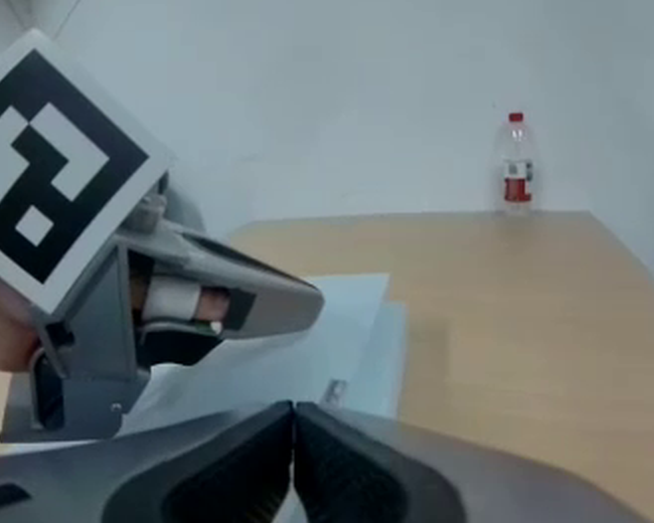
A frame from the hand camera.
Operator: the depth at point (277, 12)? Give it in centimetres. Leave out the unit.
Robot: 68.6
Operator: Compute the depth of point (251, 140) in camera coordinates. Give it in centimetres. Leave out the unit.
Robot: 89.6
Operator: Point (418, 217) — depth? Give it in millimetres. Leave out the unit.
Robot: 736
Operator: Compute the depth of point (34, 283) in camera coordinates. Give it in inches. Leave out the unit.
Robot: 2.8
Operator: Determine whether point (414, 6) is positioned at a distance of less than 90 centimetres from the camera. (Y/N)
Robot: Y
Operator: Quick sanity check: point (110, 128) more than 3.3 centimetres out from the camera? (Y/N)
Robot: Y
